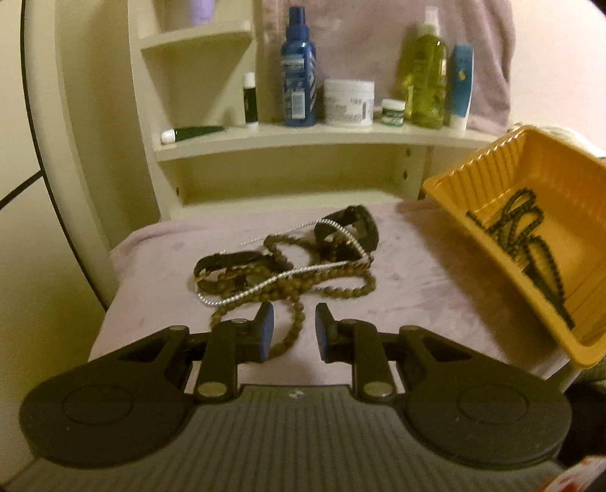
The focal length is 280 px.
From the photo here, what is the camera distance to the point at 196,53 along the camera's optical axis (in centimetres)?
28.2

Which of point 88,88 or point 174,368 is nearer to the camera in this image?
point 174,368

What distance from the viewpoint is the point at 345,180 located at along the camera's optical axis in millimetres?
405

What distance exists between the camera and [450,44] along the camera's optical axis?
0.950ft

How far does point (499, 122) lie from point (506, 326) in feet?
1.228

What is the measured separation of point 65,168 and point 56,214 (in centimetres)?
7.4

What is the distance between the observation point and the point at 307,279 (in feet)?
0.736

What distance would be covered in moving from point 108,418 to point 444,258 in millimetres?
279

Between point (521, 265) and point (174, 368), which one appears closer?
point (174, 368)

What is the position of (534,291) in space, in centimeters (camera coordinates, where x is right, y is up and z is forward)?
(17.3, -3.6, 15.0)

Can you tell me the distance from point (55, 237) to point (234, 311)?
1.116 feet

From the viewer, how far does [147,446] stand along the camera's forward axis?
0.124ft

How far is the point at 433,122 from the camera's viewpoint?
12.54 inches

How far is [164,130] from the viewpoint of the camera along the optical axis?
29.0 centimetres

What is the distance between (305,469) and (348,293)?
18.0 cm

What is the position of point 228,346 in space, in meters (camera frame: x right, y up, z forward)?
(-0.021, -0.032, 0.081)

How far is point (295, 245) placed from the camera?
273 millimetres

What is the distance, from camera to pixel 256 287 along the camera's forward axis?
7.98 inches

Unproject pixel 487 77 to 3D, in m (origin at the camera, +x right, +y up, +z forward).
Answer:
(0.304, 0.261, 0.317)

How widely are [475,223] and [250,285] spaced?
0.701ft

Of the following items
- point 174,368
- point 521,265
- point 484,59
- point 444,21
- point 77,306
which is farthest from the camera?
point 77,306

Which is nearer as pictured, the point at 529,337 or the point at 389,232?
the point at 529,337

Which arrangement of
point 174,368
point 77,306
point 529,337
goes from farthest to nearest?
point 77,306 > point 529,337 > point 174,368
